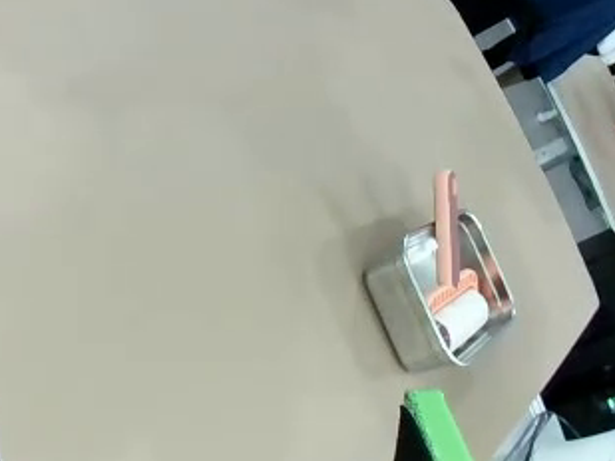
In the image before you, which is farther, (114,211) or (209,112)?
(209,112)

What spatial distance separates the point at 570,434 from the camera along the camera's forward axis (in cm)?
121.8

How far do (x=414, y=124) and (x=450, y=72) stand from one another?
22.7 cm

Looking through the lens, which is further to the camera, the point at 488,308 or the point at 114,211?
the point at 488,308

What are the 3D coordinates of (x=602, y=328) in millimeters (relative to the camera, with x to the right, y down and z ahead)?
(888, 292, 2036)

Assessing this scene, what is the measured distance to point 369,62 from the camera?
0.855 metres

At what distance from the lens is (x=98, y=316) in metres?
0.427

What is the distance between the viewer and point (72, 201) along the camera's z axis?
445 mm

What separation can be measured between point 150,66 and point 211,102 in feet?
0.211

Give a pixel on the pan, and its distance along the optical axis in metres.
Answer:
[409, 318], 0.625 metres

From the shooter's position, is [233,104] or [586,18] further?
[586,18]

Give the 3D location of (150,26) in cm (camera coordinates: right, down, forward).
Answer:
(-12.8, -17.1, 57.6)

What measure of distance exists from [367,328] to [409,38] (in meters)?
0.511

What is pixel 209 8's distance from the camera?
2.127 ft

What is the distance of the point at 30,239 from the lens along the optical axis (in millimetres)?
410

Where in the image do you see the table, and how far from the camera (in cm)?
[50, 163], 44.3 cm

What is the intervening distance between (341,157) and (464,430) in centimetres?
29.8

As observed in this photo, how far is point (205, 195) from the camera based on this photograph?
545mm

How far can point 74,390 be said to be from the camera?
39.3cm
